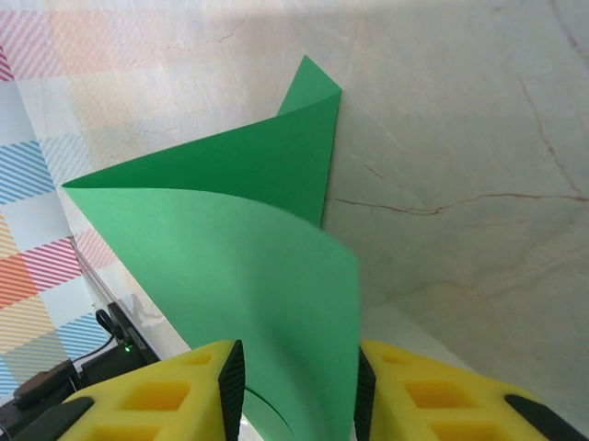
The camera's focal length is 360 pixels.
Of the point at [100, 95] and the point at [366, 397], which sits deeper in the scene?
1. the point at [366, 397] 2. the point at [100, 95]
2
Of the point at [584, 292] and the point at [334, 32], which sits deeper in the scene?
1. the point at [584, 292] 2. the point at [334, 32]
2
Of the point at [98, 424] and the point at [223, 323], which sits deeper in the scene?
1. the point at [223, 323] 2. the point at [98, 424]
1
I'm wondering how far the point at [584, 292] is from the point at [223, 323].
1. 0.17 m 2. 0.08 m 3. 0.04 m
2
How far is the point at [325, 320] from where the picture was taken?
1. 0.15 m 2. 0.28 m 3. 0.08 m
3
